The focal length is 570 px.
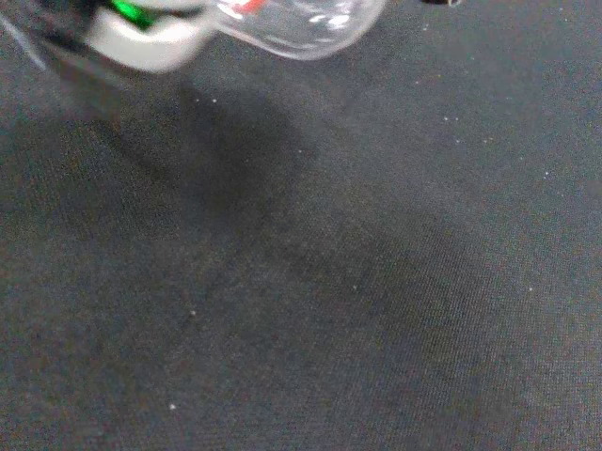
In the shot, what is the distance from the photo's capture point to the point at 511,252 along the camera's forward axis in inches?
6.35

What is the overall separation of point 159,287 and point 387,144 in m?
0.09

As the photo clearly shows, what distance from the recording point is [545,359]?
14.1 centimetres

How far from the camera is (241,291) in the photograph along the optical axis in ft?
0.38

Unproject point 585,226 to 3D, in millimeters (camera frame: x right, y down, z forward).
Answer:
(90, 0, 186)

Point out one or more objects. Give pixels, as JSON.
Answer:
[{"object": "weighing funnel", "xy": [298, 23]}]

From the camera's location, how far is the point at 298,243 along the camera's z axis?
0.427 ft

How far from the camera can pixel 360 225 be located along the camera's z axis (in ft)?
0.47

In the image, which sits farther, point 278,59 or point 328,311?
point 278,59

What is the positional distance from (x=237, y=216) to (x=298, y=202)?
18 mm

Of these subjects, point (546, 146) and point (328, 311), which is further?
point (546, 146)

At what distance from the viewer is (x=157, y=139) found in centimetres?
13.2

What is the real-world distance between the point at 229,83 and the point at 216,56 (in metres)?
0.01

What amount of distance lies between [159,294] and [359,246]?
5.1 cm

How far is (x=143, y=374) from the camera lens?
98mm

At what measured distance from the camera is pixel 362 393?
113 millimetres

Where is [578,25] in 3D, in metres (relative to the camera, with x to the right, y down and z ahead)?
(0.145, -0.106, 0.306)

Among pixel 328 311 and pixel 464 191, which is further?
pixel 464 191
